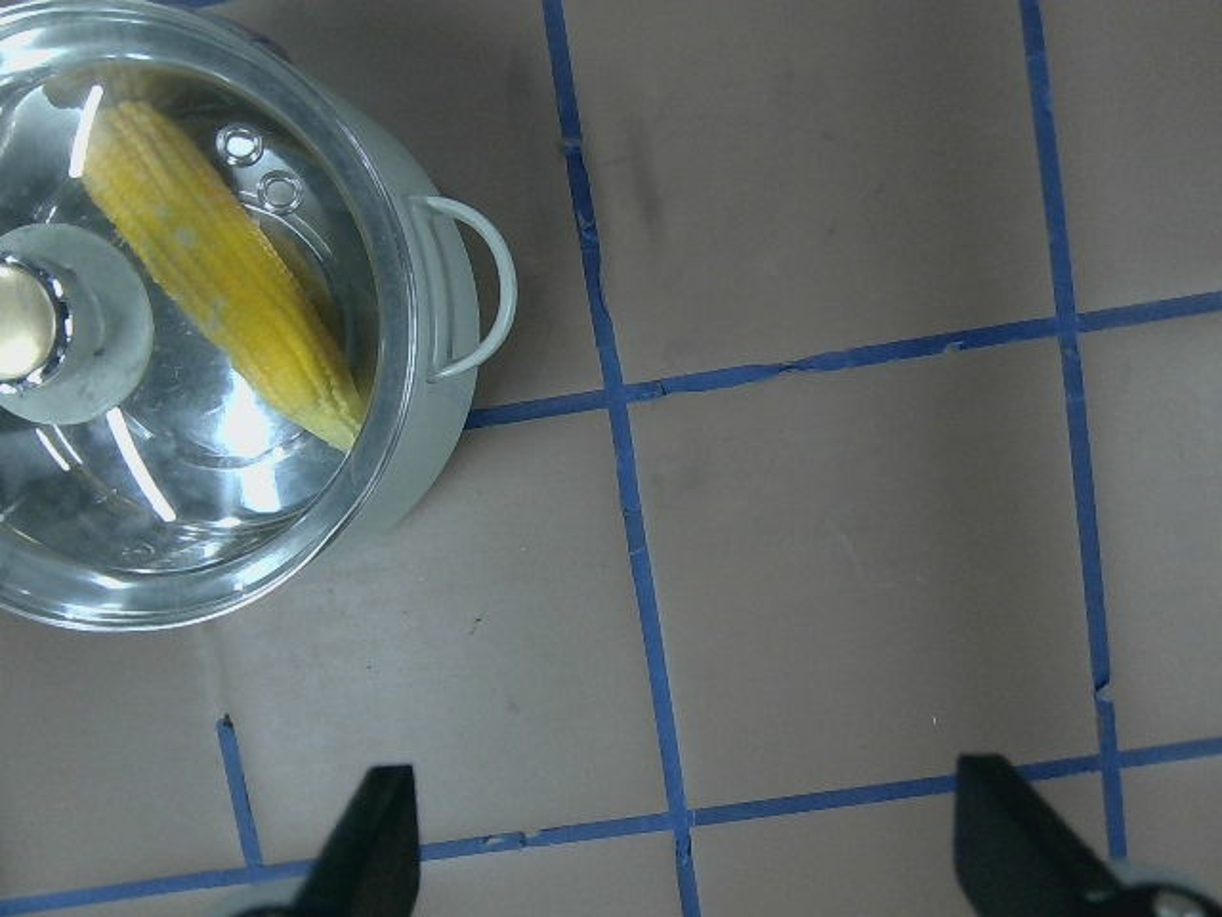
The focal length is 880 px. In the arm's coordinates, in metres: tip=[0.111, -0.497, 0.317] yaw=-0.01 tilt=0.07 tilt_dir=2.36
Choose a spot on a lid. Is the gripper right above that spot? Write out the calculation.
Lid: pixel (201, 239)
Where the gripper would land: (669, 539)
Gap right in the image ≈ -0.197 m
Gap up in the image ≈ 0.144 m
Image right, in the arm's axes = (cos(yaw), sin(yaw)) = (cos(-0.01), sin(-0.01)) = (1.000, -0.010)
Image up, in the arm's axes = (-sin(yaw), cos(yaw)) = (0.010, 1.000)
Move = gap right × image right + gap up × image up = -0.197 × (1.000, -0.010) + 0.144 × (0.010, 1.000) = (-0.196, 0.146) m
Target = tip + move = (0.111, -0.497) + (-0.196, 0.146) = (-0.085, -0.351) m
Length of the move = √((-0.196)² + 0.146²) = 0.244 m
Lined up (within 0.02 m)? 0.244 ≥ 0.02, so no
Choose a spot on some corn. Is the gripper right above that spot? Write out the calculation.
Corn: pixel (155, 186)
Where the gripper would land: (669, 539)
Gap right in the image ≈ -0.216 m
Gap up in the image ≈ 0.167 m
Image right, in the arm's axes = (cos(yaw), sin(yaw)) = (cos(-0.01), sin(-0.01)) = (1.000, -0.010)
Image up, in the arm's axes = (-sin(yaw), cos(yaw)) = (0.010, 1.000)
Move = gap right × image right + gap up × image up = -0.216 × (1.000, -0.010) + 0.167 × (0.010, 1.000) = (-0.214, 0.169) m
Target = tip + move = (0.111, -0.497) + (-0.214, 0.169) = (-0.103, -0.328) m
Length of the move = √((-0.214)² + 0.169²) = 0.273 m
Lined up (within 0.02 m)? 0.273 ≥ 0.02, so no
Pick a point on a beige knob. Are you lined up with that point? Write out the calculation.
Beige knob: pixel (27, 306)
Where the gripper would land: (669, 539)
Gap right in the image ≈ -0.204 m
Gap up in the image ≈ 0.104 m
Image right, in the arm's axes = (cos(yaw), sin(yaw)) = (cos(-0.01), sin(-0.01)) = (1.000, -0.010)
Image up, in the arm's axes = (-sin(yaw), cos(yaw)) = (0.010, 1.000)
Move = gap right × image right + gap up × image up = -0.204 × (1.000, -0.010) + 0.104 × (0.010, 1.000) = (-0.203, 0.106) m
Target = tip + move = (0.111, -0.497) + (-0.203, 0.106) = (-0.092, -0.391) m
Length of the move = √((-0.203)² + 0.106²) = 0.229 m
Lined up (within 0.02 m)? 0.229 ≥ 0.02, so no
